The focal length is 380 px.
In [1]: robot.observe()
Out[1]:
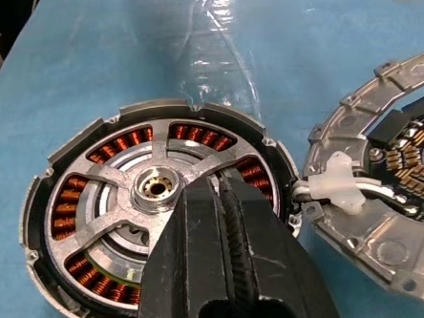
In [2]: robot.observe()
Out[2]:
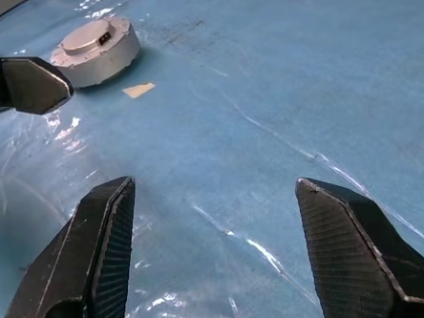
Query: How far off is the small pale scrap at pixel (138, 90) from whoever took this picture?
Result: About 358 millimeters from the camera.
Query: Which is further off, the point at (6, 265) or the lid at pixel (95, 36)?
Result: The lid at pixel (95, 36) is farther.
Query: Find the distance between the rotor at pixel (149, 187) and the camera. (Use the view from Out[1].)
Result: Around 139 millimeters.
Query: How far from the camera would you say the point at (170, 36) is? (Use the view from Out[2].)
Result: 414 millimeters.
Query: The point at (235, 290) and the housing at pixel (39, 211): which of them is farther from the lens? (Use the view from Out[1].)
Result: The housing at pixel (39, 211) is the farther one.
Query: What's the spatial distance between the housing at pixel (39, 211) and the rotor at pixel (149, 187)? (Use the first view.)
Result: The distance is about 41 millimeters.
